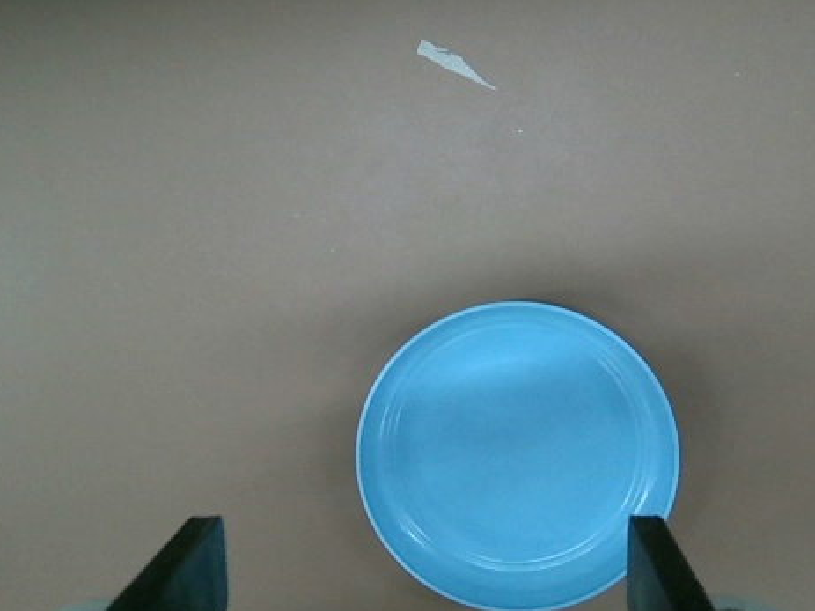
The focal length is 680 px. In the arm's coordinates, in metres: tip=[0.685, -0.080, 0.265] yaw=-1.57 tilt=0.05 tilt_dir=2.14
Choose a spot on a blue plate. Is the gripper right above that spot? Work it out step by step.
Blue plate: pixel (520, 432)
Going straight down, the gripper lands at: (472, 326)
Offset right in the image ~ 0.029 m
Offset up in the image ~ -0.070 m
Image right, in the arm's axes = (cos(yaw), sin(yaw)) = (cos(-1.57), sin(-1.57)) = (0.001, -1.000)
Image up, in the arm's axes = (-sin(yaw), cos(yaw)) = (1.000, 0.001)
Move = offset right * image right + offset up * image up = 0.029 * (0.001, -1.000) + (-0.070) * (1.000, 0.001) = (-0.070, -0.029) m
Target = tip + move = (0.685, -0.080) + (-0.070, -0.029) = (0.615, -0.109) m
Length of the move = sqrt((-0.070)**2 + (-0.029)**2) = 0.076 m
Lined up (within 0.02 m)? 0.076 >= 0.02, so no
